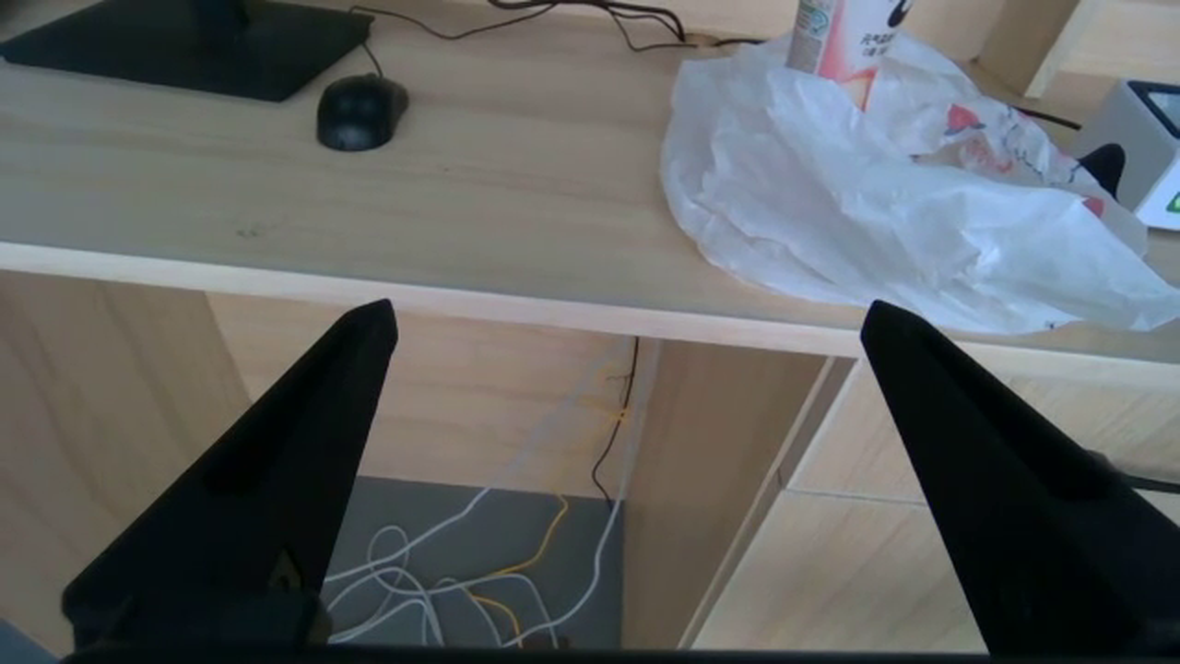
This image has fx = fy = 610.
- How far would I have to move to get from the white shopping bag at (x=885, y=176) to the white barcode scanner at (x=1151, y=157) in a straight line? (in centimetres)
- 30.8 cm
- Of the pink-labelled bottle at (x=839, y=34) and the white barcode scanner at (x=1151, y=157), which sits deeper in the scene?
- the white barcode scanner
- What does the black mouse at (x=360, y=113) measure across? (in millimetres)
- 56 mm
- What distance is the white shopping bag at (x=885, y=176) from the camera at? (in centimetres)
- 25.5 cm
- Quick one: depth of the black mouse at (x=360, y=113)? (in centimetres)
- 39.9 cm
